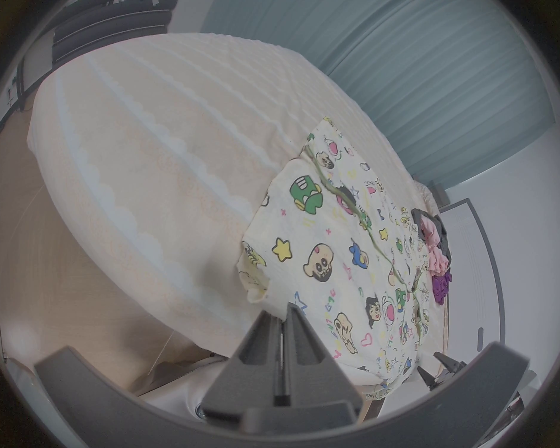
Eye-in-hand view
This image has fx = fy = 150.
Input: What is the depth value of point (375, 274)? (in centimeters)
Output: 21.5 cm
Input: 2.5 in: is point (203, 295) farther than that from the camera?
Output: Yes
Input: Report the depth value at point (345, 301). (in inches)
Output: 6.4 in
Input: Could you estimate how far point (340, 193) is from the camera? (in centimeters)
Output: 22.2 cm
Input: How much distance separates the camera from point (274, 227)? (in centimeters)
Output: 14.7 cm
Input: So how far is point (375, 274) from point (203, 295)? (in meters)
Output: 0.240 m
